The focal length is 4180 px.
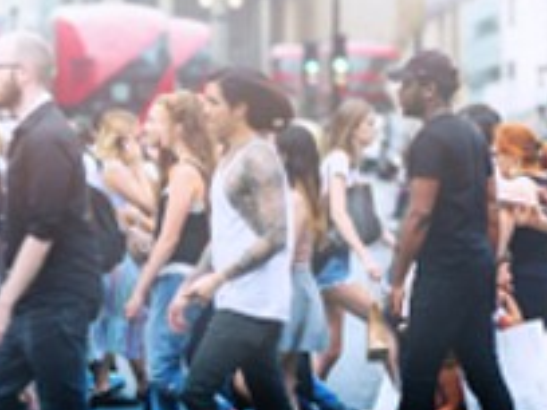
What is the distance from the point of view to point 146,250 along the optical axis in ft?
39.9

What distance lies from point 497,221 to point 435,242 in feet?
2.49

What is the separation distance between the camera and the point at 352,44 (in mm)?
43370

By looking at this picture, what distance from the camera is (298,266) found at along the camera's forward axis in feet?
34.3

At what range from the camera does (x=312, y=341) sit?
10.5m

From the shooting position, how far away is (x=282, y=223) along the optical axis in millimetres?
8307

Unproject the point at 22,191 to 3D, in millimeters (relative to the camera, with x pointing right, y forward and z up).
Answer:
(-456, 7628, 25)

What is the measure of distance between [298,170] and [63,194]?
1.78 metres

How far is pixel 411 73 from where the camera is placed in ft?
28.4

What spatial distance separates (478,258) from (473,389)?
358mm

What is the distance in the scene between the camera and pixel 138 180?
474 inches

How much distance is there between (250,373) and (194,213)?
2.72m

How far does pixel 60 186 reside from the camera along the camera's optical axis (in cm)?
760

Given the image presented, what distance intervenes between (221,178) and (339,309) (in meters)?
2.63

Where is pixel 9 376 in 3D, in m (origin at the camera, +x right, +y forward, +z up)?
(-0.49, 7.74, -0.32)

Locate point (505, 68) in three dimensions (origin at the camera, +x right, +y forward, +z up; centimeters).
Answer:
(128, 2359, 76)

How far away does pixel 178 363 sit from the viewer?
1041 centimetres
